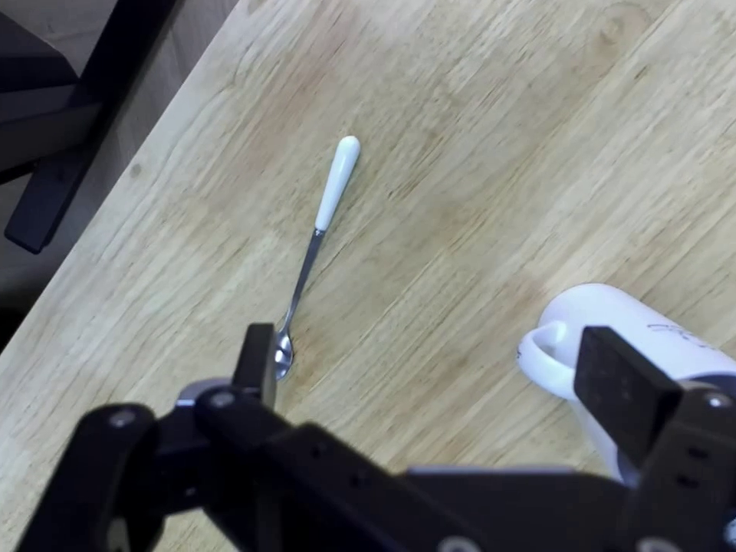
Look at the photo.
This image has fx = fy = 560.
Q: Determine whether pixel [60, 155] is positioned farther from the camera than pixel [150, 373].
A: yes
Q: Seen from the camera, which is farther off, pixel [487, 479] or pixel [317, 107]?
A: I think pixel [317, 107].
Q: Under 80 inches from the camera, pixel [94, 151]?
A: yes
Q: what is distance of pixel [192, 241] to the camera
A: I'd say 14.2 inches.
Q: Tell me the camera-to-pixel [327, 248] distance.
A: That's 14.6 inches.
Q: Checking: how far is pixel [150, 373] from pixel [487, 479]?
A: Somewhere around 13.7 inches.
